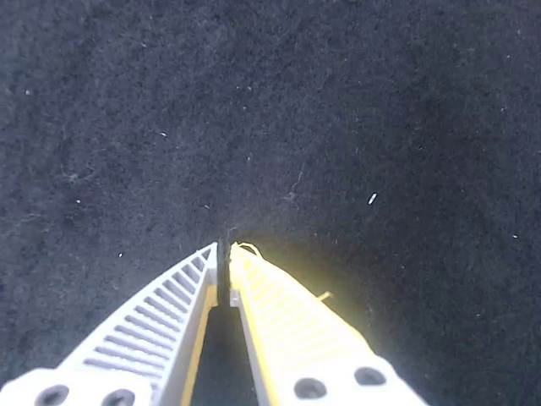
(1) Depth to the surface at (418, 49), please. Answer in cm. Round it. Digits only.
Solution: 15
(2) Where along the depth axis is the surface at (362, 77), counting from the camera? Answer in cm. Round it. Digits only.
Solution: 14
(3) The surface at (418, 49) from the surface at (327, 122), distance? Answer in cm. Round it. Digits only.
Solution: 5
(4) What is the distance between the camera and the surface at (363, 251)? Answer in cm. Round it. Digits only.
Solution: 14
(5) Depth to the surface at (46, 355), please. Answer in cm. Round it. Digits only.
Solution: 12
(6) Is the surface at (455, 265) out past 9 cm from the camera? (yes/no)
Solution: yes
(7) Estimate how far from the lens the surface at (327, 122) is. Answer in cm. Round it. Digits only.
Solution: 14
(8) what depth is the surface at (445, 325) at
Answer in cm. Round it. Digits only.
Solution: 14
